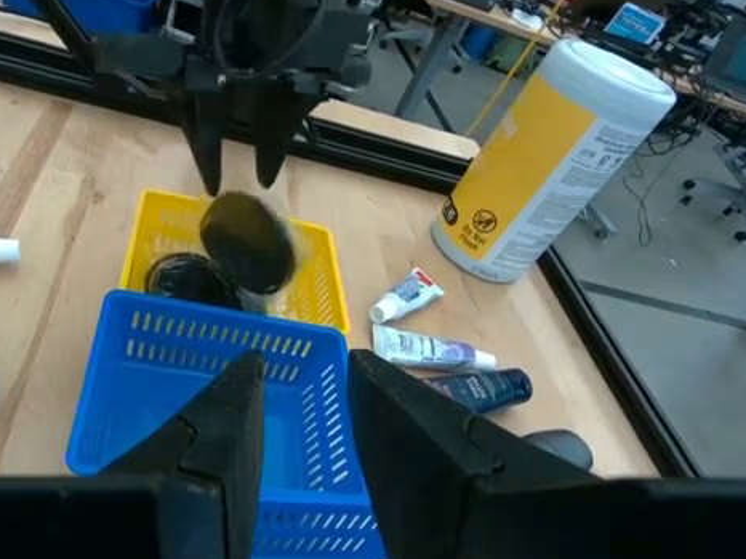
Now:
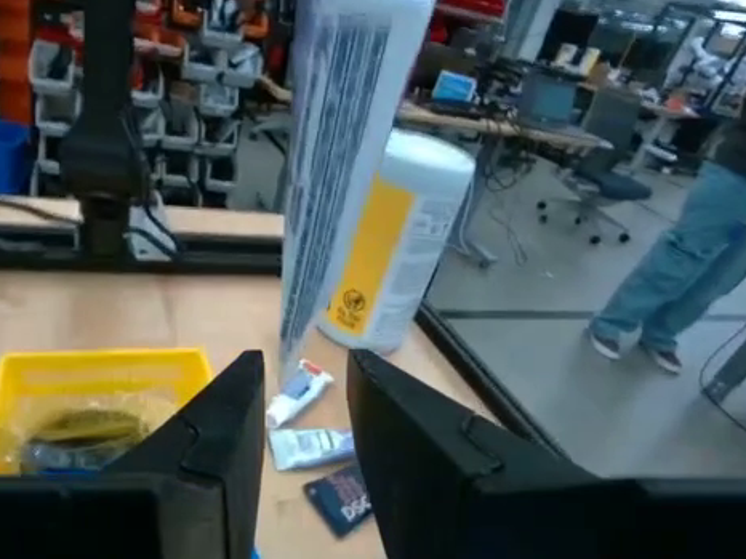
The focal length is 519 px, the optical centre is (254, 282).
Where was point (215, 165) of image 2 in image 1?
hidden
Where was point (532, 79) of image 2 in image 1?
[737, 30]
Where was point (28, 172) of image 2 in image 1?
[152, 35]
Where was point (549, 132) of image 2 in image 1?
[735, 99]
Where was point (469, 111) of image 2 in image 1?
[643, 57]
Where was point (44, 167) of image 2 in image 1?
[170, 34]
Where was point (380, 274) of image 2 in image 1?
[522, 199]
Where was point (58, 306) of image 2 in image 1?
[189, 162]
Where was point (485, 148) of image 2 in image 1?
hidden
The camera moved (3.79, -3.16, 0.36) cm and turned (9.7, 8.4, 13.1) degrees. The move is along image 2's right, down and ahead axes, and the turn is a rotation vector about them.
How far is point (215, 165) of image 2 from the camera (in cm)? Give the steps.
Same point in image 1: hidden, so can't triangulate
Depth ≈ 239.2 cm
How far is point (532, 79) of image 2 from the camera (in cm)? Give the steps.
Same point in image 1: (737, 30)
Lens distortion: small
With the camera's turn undone = (737, 30) rotated by (-9.7, -8.4, -13.1) degrees = (538, 74)
Parallax in x = 538 - 532 = 6 px, too small to triangulate
Depth ≈ 273.7 cm
